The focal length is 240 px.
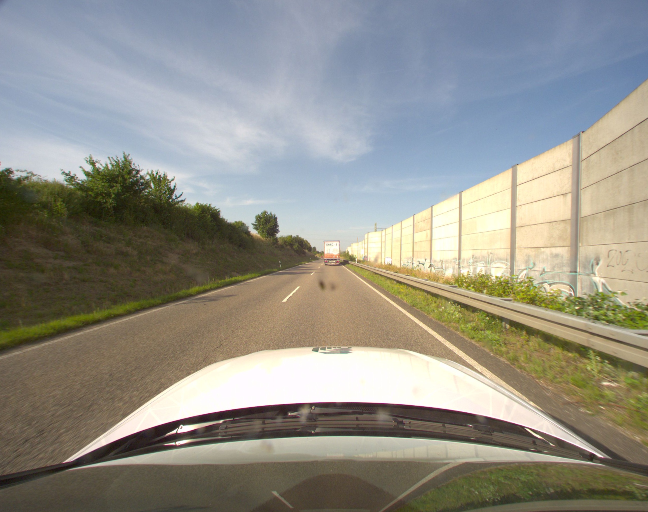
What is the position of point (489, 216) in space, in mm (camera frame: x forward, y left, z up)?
(13813, -9175, 2128)

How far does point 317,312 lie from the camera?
6753 millimetres

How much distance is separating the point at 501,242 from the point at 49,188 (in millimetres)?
23909

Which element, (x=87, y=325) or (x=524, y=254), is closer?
(x=87, y=325)

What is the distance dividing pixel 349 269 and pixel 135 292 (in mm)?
21544

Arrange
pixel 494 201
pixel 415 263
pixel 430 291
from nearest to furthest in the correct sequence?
1. pixel 430 291
2. pixel 494 201
3. pixel 415 263

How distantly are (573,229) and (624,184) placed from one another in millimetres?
2644

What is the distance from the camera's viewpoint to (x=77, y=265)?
10057 mm

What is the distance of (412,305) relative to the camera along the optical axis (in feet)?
23.7

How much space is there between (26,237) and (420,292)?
1502 cm

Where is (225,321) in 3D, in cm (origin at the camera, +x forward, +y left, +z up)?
(588, 251, -159)

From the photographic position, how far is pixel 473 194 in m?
15.5

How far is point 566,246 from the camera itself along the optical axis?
9.25 meters

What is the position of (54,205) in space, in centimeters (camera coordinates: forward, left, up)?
(1237, 1398, 248)

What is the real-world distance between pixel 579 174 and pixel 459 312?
742 cm

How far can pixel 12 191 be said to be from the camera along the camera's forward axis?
919 cm

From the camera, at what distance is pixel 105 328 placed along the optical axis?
5407 mm

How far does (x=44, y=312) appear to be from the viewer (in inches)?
278

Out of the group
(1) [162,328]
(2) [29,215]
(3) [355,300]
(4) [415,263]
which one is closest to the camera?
(1) [162,328]

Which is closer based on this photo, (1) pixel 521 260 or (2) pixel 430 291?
(2) pixel 430 291

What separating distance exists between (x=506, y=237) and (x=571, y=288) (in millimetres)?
4082

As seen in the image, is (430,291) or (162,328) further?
(430,291)

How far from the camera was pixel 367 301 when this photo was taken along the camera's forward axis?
836 cm
